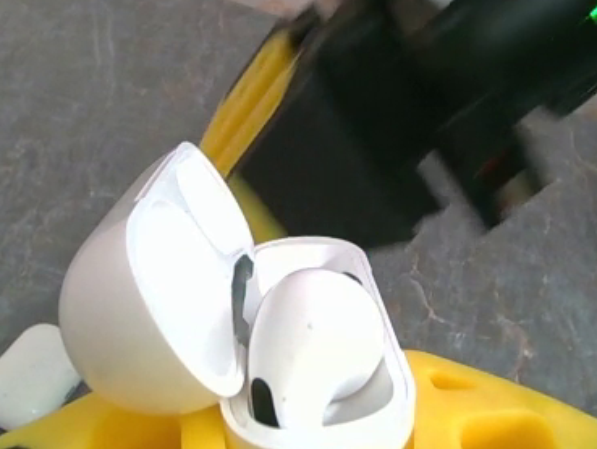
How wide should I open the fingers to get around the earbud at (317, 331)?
Roughly 1.4 cm.

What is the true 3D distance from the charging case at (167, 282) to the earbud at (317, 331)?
Around 1.6 cm, point to point.

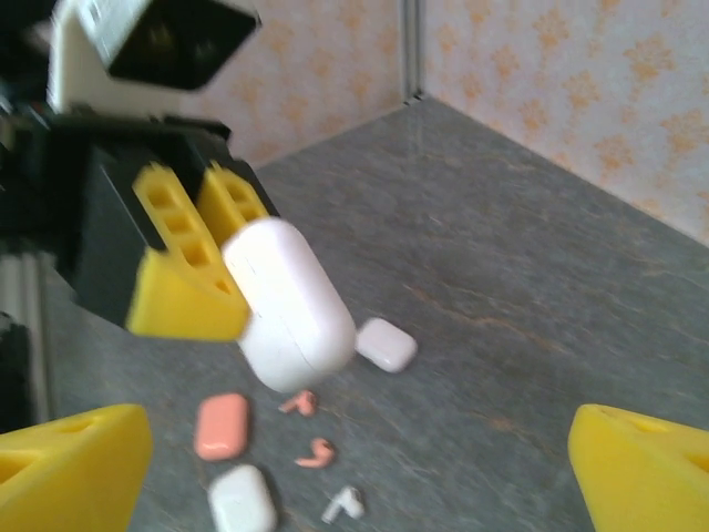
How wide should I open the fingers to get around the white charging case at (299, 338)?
Roughly 3.2 cm.

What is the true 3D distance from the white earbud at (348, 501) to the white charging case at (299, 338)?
Around 26.5 cm, point to point.

